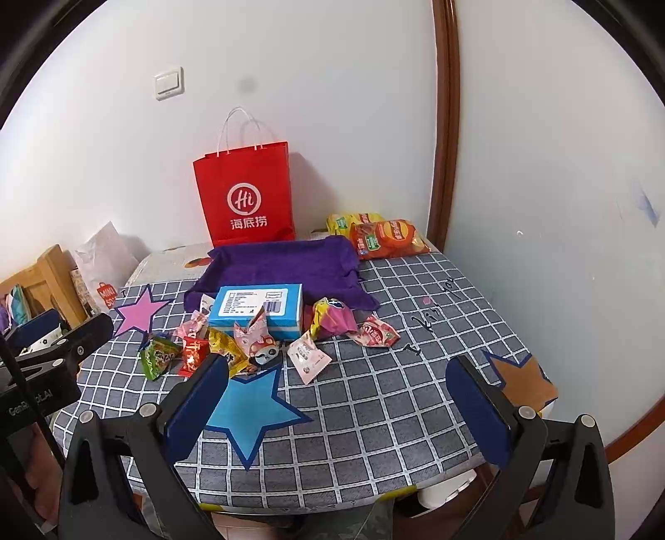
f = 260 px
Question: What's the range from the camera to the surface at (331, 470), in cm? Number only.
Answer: 24.6

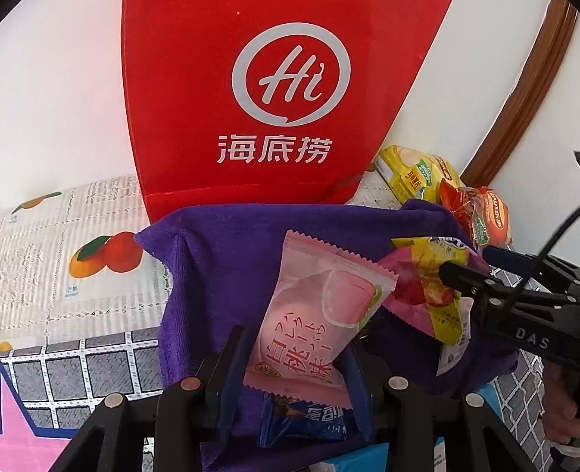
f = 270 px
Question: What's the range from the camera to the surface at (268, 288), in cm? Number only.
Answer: 22.3

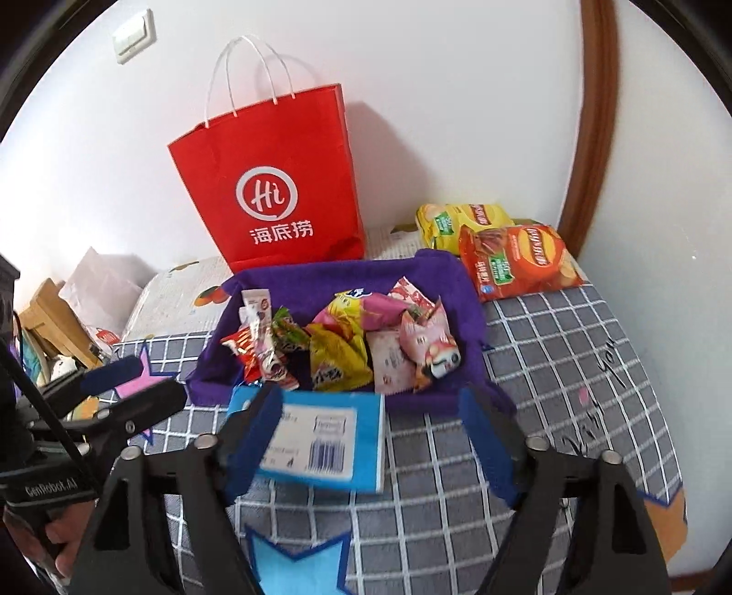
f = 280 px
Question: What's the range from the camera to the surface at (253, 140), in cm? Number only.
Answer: 26.8

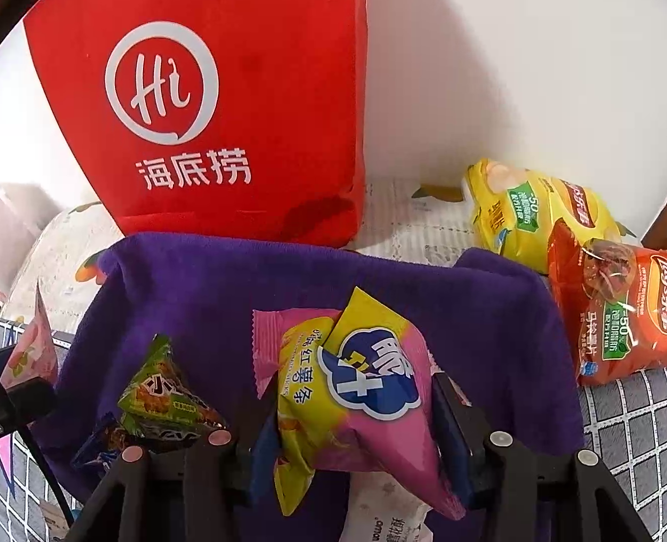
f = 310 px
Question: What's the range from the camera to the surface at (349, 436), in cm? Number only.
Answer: 7.7

